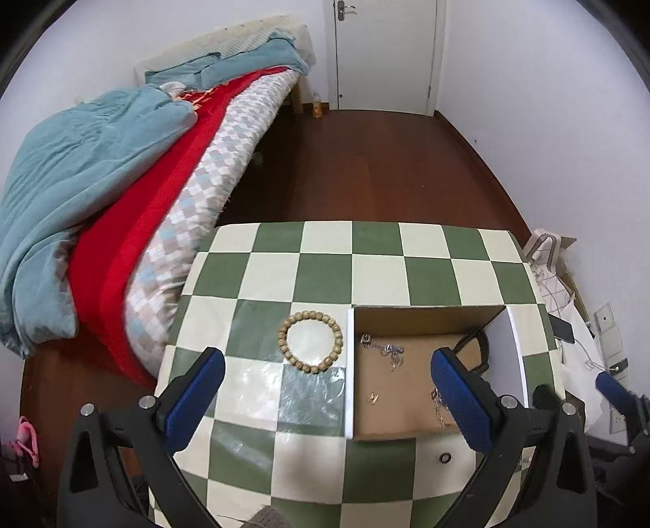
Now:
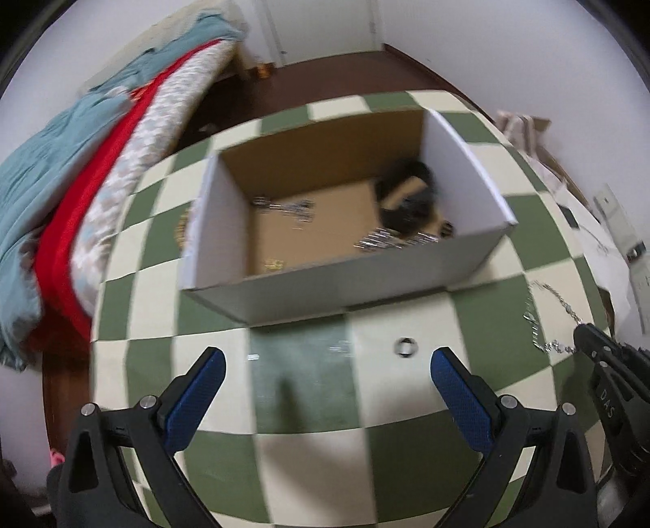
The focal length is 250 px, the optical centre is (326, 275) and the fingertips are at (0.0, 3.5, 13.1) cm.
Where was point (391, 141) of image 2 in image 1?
[472, 318]
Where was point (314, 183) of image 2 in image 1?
[405, 332]
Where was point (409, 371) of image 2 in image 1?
[444, 470]
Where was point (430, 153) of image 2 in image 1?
[492, 328]
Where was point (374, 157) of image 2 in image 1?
[456, 325]
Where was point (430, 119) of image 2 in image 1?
[503, 312]
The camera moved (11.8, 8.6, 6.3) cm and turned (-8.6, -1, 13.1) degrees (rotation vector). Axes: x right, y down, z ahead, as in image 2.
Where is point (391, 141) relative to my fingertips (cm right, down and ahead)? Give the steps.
In image 1: (472, 318)
Lens distortion: too large to triangulate
Depth by eye ≈ 18.1 cm
Right of the camera ≈ 5.4 cm
Down from the camera ≈ -11.2 cm
From the fingertips = (right, down, depth) − fingertips = (5.4, -11.2, 18.1) − (0.0, 3.5, 13.1) = (5.4, -14.7, 5.0) cm
Is that point where the fingertips would close? no
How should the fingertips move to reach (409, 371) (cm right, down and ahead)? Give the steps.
In image 1: (444, 470)
Lens distortion: too large to triangulate
Depth by eye ≈ 14.7 cm
Right of the camera ≈ 5.3 cm
Down from the camera ≈ 6.2 cm
From the fingertips = (right, down, depth) − fingertips = (5.3, 6.2, 14.7) − (0.0, 3.5, 13.1) = (5.3, 2.7, 1.6) cm
Is that point where the fingertips would close? no
